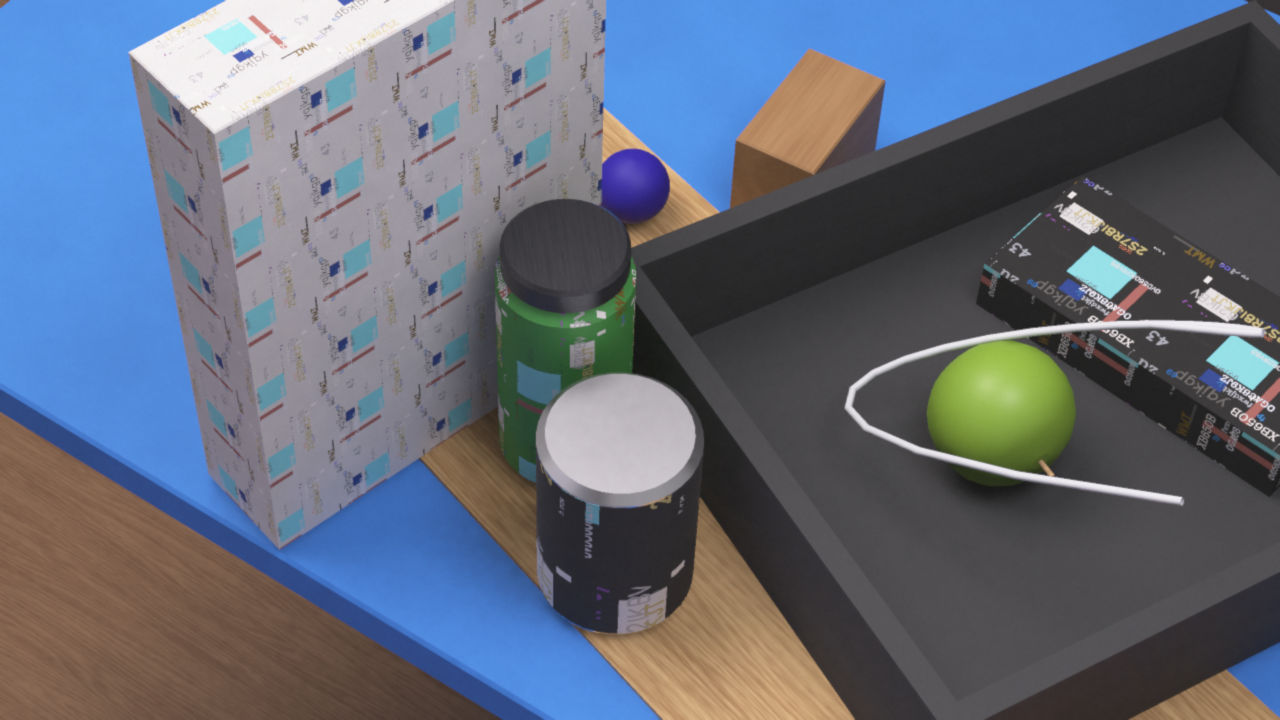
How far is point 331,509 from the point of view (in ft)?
3.719

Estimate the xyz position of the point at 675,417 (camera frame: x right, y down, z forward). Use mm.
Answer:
(16, 25, 1043)

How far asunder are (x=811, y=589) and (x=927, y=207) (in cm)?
26.2

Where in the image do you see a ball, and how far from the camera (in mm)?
[634, 185], 1233 mm

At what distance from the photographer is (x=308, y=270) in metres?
1.002

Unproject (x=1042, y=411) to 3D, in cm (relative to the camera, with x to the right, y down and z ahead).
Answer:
(18.9, 2.4, 110.9)

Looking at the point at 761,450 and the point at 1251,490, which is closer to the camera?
the point at 761,450

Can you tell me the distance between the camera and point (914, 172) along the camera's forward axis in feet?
3.959

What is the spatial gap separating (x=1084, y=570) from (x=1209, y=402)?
0.106 meters

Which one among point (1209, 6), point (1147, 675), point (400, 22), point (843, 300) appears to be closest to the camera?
point (400, 22)

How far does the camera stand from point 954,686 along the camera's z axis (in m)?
1.085

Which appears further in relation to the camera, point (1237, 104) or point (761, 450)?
point (1237, 104)

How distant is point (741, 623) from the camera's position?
1.106m

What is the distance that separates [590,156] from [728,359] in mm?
156

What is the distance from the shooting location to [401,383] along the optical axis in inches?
43.59

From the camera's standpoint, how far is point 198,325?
1.042 meters

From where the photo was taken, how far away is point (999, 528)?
1.141 meters

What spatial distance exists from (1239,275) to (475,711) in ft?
2.639
